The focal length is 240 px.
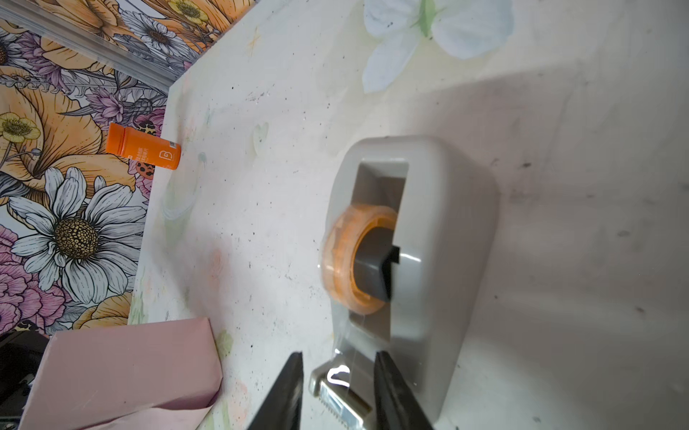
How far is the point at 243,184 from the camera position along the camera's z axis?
0.925ft

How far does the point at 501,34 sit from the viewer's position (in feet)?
0.37

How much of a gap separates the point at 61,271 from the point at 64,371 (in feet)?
2.11

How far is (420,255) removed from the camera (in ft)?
0.25

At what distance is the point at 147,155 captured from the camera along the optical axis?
459 millimetres

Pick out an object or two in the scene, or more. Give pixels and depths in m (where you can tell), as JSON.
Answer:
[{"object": "grey tape dispenser", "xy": [446, 230]}, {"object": "tape strip", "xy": [350, 342], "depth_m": 0.114}]

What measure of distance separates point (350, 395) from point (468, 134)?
4.82 inches

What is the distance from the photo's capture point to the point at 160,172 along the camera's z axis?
1.989 ft

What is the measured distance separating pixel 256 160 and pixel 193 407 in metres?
0.25

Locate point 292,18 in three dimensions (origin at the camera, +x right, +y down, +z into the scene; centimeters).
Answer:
(-4.7, -20.3, 24.9)

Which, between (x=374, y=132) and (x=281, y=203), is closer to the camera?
(x=374, y=132)

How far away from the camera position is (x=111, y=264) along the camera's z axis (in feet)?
2.25

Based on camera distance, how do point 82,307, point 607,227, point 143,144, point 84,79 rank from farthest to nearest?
point 82,307 > point 84,79 > point 143,144 > point 607,227

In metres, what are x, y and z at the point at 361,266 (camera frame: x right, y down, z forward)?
(0.008, 0.013, 0.085)

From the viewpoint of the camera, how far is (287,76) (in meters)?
0.24

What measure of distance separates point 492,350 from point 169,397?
27.6cm

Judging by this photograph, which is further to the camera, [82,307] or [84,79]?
[82,307]

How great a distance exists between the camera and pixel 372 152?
0.306 feet
